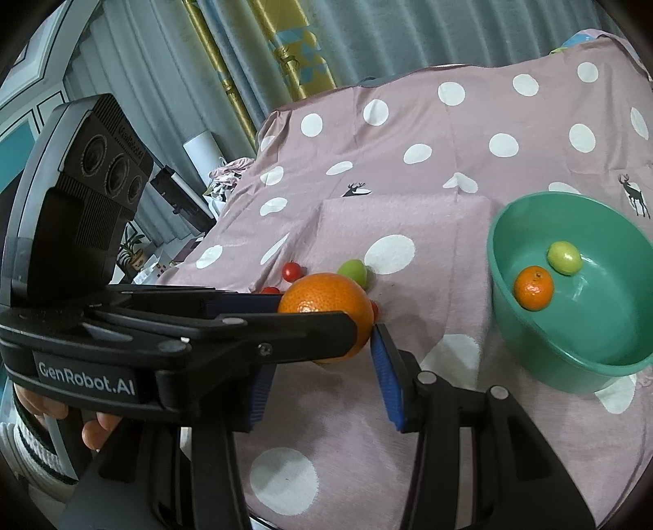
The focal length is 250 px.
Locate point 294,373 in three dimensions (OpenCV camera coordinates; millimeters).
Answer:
(-30, 96, 207)

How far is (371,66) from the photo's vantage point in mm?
752

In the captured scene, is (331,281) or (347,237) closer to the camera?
(331,281)

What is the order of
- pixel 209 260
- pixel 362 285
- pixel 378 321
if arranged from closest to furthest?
pixel 378 321 < pixel 362 285 < pixel 209 260

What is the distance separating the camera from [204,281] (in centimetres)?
43.1

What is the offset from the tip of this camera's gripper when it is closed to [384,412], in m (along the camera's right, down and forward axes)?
(0.040, 0.070, 0.027)

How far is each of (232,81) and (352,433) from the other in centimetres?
133.8

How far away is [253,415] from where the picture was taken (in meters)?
0.066

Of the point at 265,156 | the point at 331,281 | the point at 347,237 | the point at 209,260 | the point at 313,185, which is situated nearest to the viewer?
the point at 331,281

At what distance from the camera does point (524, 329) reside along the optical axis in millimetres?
117

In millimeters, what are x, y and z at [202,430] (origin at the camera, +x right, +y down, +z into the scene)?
(-35, 45, 52)

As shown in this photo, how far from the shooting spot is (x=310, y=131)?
0.634m

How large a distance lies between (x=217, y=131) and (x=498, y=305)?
1442 millimetres

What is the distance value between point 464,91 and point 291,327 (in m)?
0.638

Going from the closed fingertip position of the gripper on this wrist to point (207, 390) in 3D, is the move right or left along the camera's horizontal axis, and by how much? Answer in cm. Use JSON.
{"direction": "left", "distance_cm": 3.1}

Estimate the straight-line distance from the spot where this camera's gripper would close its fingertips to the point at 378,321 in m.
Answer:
0.134

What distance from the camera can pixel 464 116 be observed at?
1.413ft

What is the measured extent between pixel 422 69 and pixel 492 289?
0.586 metres

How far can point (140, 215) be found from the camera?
1.841 m

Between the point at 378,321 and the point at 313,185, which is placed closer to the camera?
the point at 378,321

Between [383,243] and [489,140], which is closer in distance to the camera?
[383,243]

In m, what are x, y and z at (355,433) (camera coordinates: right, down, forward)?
(0.021, 0.127, 0.158)

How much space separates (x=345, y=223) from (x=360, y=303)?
0.294 metres

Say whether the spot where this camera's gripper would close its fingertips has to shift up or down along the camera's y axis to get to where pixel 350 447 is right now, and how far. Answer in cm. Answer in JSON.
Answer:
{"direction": "down", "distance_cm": 10.3}

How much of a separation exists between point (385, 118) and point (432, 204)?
35.0cm

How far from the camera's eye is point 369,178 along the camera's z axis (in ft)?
1.638

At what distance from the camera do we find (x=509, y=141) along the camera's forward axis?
1.230ft
